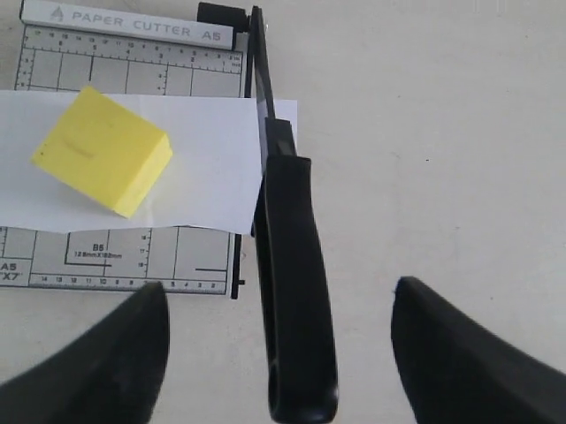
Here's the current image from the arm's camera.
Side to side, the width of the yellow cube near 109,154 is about 3.0 inches.
